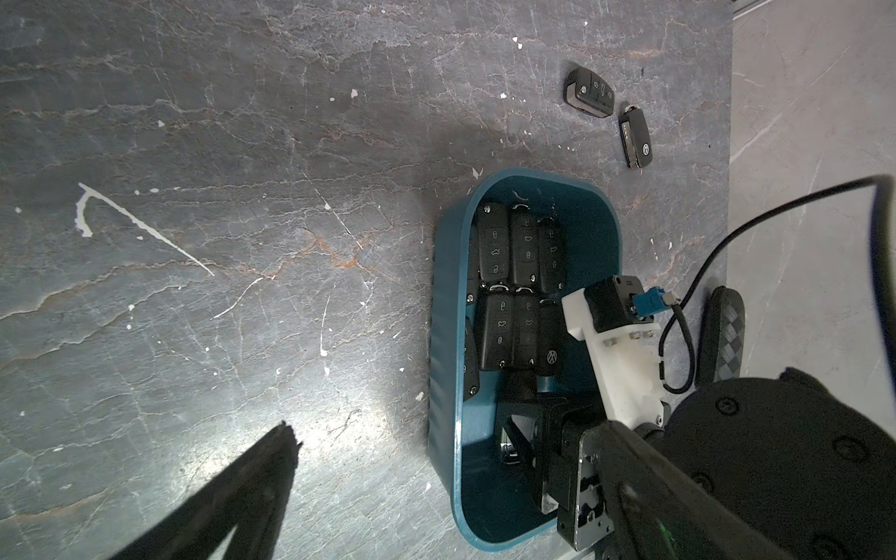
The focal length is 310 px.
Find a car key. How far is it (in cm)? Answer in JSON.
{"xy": [496, 302], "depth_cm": 26.2}
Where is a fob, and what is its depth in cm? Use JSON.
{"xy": [524, 228], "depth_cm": 27.7}
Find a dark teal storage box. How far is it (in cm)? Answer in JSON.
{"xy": [499, 518], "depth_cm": 23.4}
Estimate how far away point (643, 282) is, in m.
0.408
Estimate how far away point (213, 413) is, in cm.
18.7
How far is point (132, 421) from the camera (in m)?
0.170
